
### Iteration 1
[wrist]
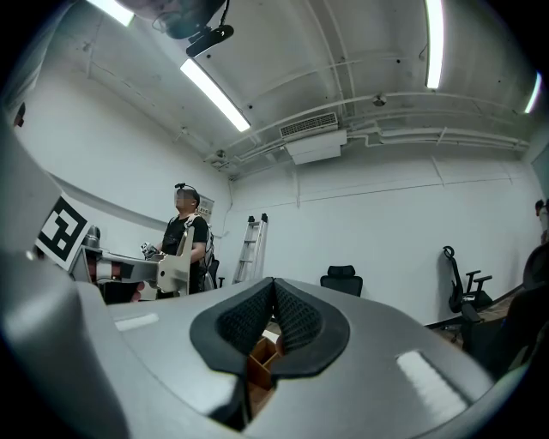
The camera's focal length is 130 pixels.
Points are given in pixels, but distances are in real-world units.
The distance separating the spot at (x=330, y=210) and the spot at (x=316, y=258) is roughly 2.75 m.
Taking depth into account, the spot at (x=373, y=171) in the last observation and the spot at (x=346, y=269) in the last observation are 5.81 m apart.

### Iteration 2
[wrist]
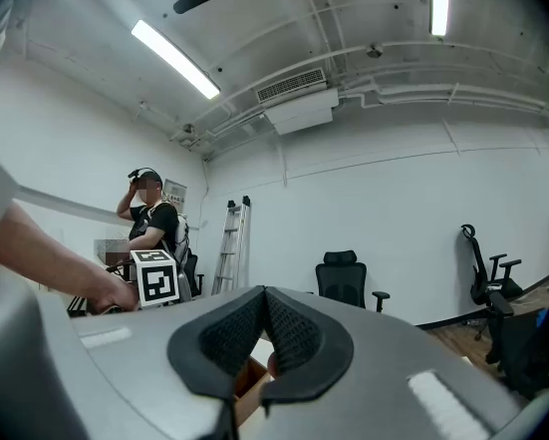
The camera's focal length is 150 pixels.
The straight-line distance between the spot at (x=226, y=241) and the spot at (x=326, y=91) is 8.78 m.
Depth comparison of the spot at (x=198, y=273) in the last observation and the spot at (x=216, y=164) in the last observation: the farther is the spot at (x=216, y=164) in the last observation.
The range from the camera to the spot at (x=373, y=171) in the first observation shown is 6.22 m.
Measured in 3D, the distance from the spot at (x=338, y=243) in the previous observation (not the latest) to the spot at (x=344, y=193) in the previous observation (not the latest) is 2.90 m.
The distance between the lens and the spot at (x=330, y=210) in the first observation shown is 6.84 m.
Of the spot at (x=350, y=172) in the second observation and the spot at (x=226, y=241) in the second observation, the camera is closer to the spot at (x=350, y=172) in the second observation.
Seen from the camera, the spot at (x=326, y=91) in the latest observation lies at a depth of 5.03 m.
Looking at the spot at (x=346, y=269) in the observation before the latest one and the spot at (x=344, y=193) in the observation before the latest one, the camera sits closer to the spot at (x=346, y=269) in the observation before the latest one.
